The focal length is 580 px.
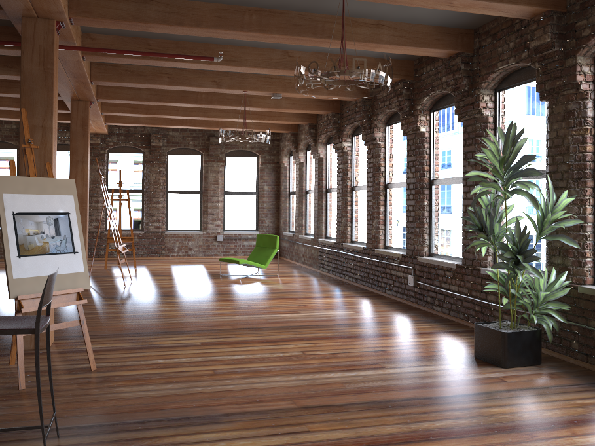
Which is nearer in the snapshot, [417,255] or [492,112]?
[492,112]

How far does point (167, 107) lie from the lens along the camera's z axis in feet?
37.2

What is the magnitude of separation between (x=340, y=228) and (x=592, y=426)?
7371 millimetres

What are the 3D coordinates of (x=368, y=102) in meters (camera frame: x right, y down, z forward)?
(1.15, -1.96, 9.38)

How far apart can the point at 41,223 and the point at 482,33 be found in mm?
4939

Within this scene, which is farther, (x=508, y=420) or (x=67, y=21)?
(x=67, y=21)

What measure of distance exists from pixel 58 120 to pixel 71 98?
3107mm

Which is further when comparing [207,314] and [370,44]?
[207,314]

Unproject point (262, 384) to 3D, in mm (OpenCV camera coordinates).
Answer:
(-268, 1220, 4437)

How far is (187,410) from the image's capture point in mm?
3853

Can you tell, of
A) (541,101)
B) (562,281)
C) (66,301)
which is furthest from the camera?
(541,101)

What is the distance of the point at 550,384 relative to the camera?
454 cm

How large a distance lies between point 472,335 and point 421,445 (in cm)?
312

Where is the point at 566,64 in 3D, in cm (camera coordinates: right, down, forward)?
(241, -142, 516)

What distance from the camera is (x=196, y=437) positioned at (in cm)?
342

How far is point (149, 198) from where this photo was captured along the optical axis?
574 inches

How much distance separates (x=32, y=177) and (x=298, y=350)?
2800mm

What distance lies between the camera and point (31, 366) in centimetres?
484

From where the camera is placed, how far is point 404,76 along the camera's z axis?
312 inches

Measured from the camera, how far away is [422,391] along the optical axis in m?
4.32

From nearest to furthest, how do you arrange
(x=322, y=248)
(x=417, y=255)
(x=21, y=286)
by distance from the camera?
(x=21, y=286) → (x=417, y=255) → (x=322, y=248)

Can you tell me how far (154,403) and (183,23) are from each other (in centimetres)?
362

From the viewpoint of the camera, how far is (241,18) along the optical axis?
5.82 metres
